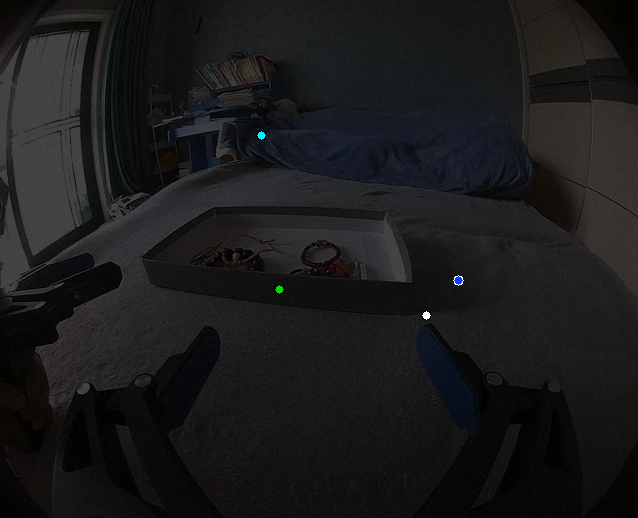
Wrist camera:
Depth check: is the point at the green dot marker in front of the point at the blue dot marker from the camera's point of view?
Yes.

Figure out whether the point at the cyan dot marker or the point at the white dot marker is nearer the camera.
Pretty sure it's the point at the white dot marker.

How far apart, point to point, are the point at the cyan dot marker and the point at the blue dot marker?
The distance is about 109.0 cm.

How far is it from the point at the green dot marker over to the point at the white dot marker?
The distance is about 14.1 cm.

